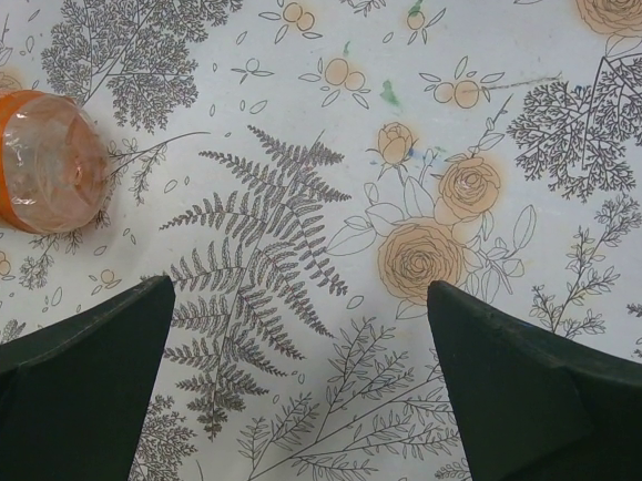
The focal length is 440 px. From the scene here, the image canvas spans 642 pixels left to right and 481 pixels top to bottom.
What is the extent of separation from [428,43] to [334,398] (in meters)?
0.173

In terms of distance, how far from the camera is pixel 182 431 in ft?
0.724

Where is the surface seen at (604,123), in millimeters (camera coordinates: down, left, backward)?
(-52, -125, -195)

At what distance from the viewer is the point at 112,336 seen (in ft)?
0.338

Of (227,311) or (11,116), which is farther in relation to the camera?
(227,311)

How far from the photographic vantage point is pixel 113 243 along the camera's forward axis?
0.728 feet

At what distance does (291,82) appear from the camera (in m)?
0.209

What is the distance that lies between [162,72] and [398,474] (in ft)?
0.755

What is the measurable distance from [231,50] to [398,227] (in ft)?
0.393

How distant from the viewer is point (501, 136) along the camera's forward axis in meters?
0.199

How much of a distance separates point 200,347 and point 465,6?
8.14 inches

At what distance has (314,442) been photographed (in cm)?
21.3

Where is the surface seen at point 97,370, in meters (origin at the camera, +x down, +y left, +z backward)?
(0.030, 0.051, -0.096)

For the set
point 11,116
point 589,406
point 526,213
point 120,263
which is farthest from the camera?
point 120,263

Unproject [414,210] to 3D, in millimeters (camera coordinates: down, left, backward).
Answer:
(-14, -43, -205)

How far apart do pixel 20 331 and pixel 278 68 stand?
0.198m

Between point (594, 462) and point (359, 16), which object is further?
point (359, 16)

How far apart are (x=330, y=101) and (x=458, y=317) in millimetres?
125

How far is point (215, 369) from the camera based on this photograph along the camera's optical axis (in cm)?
21.8

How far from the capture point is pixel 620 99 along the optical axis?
194mm

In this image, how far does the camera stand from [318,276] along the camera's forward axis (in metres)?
0.210

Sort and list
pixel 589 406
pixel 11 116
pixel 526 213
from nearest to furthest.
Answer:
pixel 589 406 < pixel 11 116 < pixel 526 213
